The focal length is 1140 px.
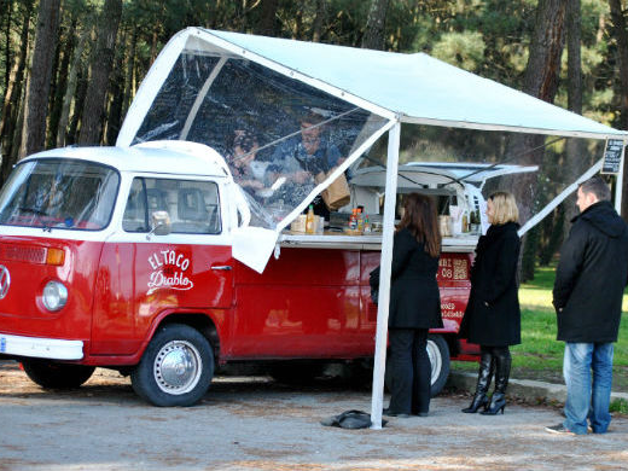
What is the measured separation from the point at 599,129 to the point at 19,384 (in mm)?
6024

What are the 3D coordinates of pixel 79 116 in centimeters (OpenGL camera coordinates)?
(-907, 459, -4407)

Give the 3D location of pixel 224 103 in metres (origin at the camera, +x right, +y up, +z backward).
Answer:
(-0.92, 1.35, -11.71)

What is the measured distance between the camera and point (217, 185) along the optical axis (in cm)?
1037

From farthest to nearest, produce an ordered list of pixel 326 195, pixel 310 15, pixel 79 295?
pixel 310 15, pixel 326 195, pixel 79 295

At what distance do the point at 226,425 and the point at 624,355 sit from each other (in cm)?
767

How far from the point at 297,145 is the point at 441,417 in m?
2.78

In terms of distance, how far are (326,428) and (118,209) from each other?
2.55 meters

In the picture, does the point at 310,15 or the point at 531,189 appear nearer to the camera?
the point at 531,189

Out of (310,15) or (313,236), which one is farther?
(310,15)

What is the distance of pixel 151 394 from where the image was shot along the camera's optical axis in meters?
9.82

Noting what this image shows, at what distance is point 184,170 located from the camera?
1021 centimetres

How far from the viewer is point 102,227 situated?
962 centimetres

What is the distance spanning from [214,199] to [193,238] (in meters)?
0.45

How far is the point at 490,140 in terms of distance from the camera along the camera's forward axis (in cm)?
1258

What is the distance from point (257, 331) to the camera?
1044 cm

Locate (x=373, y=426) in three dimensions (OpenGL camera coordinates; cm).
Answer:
(49, -158, -944)

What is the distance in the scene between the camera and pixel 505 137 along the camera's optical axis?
1262cm

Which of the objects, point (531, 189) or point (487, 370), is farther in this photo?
point (531, 189)

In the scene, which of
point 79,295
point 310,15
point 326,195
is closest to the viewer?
point 79,295

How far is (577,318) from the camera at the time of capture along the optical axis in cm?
933

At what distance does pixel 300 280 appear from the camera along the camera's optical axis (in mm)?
10710

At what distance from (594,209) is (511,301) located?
133 centimetres
